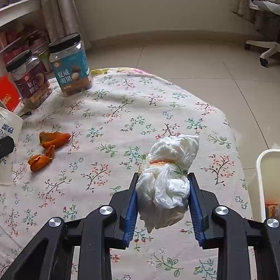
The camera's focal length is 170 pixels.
**Confirm or deny: the crumpled bag located at column 168, row 176 is wider than 1 centimeter.**
yes

**How much distance lies between the crumpled bag located at column 168, row 176 and the floor tiles located at column 193, row 66, point to point?**
109.1 centimeters

**Which is closer to the camera if you compare the floor tiles located at column 193, row 66 and the crumpled bag located at column 168, row 176?**
the crumpled bag

